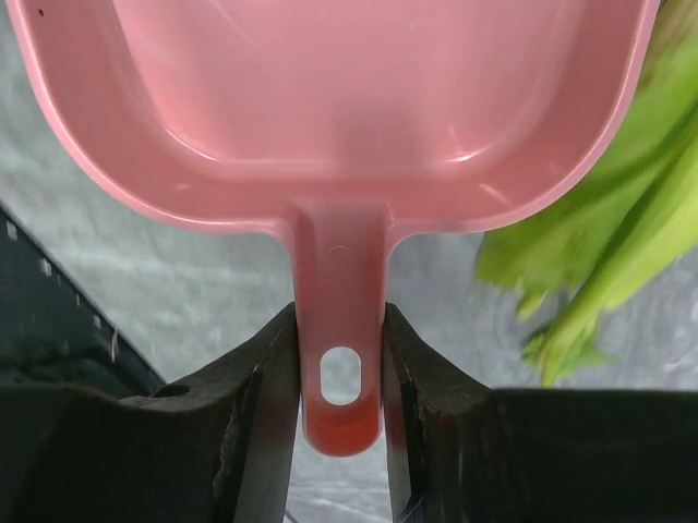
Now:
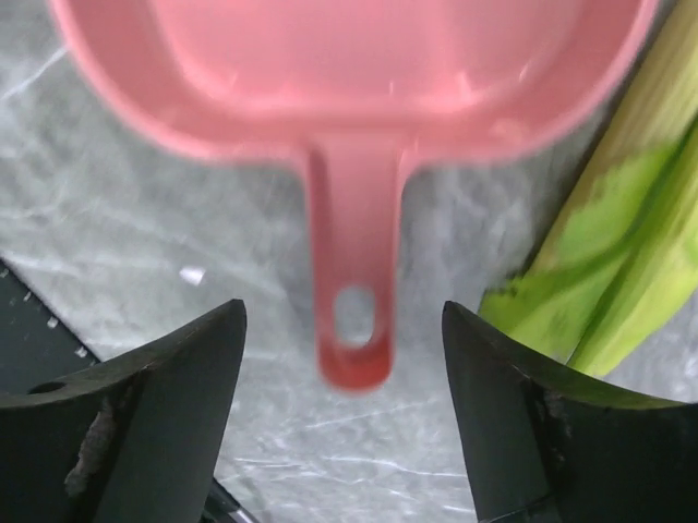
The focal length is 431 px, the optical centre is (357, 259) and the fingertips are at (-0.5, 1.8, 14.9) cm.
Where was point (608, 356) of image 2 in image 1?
[622, 285]
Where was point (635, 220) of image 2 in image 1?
[681, 120]
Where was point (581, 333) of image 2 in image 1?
[599, 257]
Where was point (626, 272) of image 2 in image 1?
[662, 181]
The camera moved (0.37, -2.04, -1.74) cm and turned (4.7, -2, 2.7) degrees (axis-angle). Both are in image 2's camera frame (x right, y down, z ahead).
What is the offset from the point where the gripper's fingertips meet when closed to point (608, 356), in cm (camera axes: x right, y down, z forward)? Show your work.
In image 1: (622, 285)
Lens distortion: small
Without the rotation = (622, 285) rotated by (-4.7, 2, -2.7) degrees = (647, 308)
Parallax in y = 308 - 356 = -48 px
Pixels from centre = 308 - 259 = 49 px
Depth = (focal length * move down - pixels from centre * move ahead) / parallax = (431 * (-2.04) - 49 * (-1.74)) / (-48) = (-879.24 - (-85.26)) / (-48) = -793.98 / (-48) = 16.5 cm
Right of the camera = (x - centre x) * depth / focal length = (608 - 357) * 16.5 / 431 = 9.6 cm
Down from the camera = (y - centre y) * depth / focal length = (356 - 259) * 16.5 / 431 = 3.7 cm
From the fingertips = (right, down, depth) - fingertips = (9.6, 3.7, 16.5) - (-0.5, 1.8, 14.9) = (10.1, 1.9, 1.6) cm
Is that point where the fingertips would close? no
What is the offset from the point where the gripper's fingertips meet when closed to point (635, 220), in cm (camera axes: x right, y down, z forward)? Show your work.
In image 1: (681, 120)
Lens distortion: small
Without the rotation = (681, 120) rotated by (-4.7, 2, -2.7) degrees = (691, 140)
Parallax in y = 140 - 220 = -80 px
Pixels from centre = 140 - 259 = -119 px
Depth = (focal length * move down - pixels from centre * move ahead) / parallax = (431 * (-2.04) - (-119) * (-1.74)) / (-80) = (-879.24 - 207.06) / (-80) = -1086.3 / (-80) = 13.6 cm
Right of the camera = (x - centre x) * depth / focal length = (635 - 357) * 13.6 / 431 = 8.8 cm
Down from the camera = (y - centre y) * depth / focal length = (220 - 259) * 13.6 / 431 = -1.2 cm
From the fingertips = (right, down, depth) - fingertips = (8.8, -1.2, 13.6) - (-0.5, 1.8, 14.9) = (9.3, -3.0, -1.3) cm
Is that point where the fingertips would close? no
